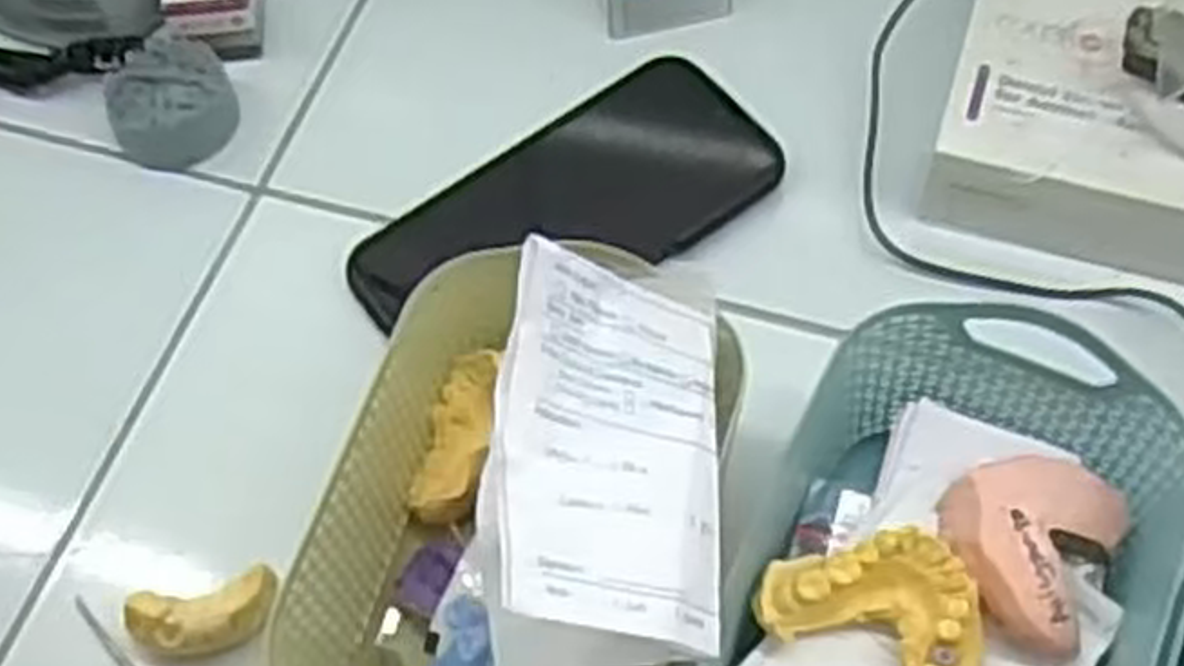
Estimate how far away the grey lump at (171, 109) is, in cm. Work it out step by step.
Opposite edges: (167, 31), (168, 171)
Real size parallel to the image plane ≈ 5.9 cm
Size in pixels = √((168 − 167)² + (171 − 31)²) = 140 px
Focal length ≈ 1430 px
Distance = focal length × real size ÷ size in pixels = 1430 × 5.9 ÷ 140 = 60.3 cm
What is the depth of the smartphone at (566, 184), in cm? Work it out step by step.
Opposite edges: (382, 333), (743, 108)
Real size parallel to the image plane ≈ 16.9 cm
Size in pixels = √((743 − 382)² + (333 − 108)²) = 425 px
Distance = focal length × real size ÷ size in pixels = 1430 × 16.9 ÷ 425 = 56.9 cm
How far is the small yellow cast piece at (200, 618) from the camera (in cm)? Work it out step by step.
Opposite edges: (123, 623), (277, 587)
Real size parallel to the image plane ≈ 5.3 cm
Size in pixels = √((277 − 123)² + (623 − 587)²) = 158 px
Distance = focal length × real size ÷ size in pixels = 1430 × 5.3 ÷ 158 = 48.0 cm
